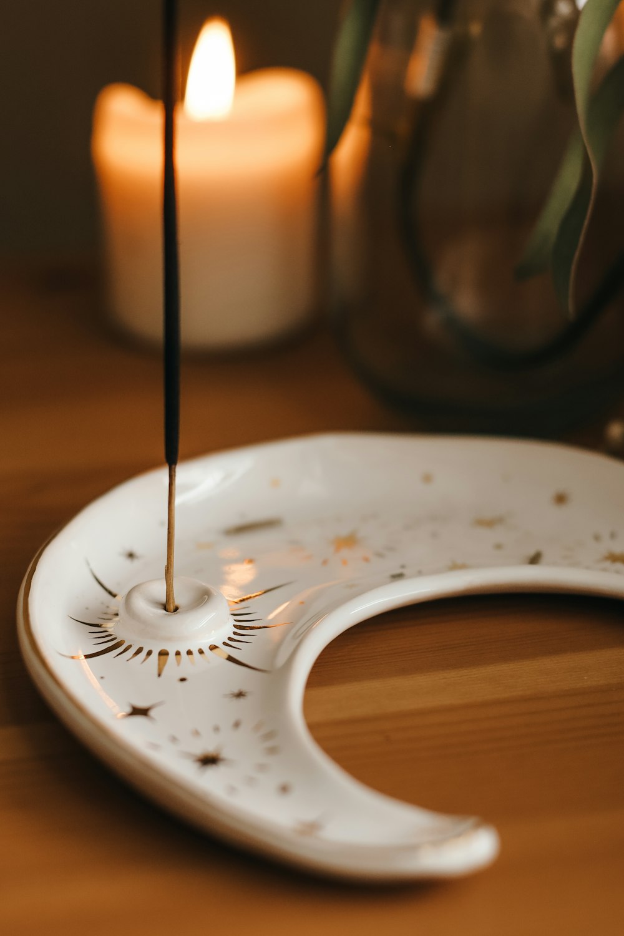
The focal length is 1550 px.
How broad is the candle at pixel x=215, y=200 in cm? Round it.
Roughly 7 centimetres.
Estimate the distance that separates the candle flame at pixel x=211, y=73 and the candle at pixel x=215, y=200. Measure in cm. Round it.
Just about 4 centimetres.
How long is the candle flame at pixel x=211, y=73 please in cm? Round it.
It's about 3 centimetres long.
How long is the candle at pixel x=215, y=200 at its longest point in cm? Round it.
It's about 10 centimetres long.
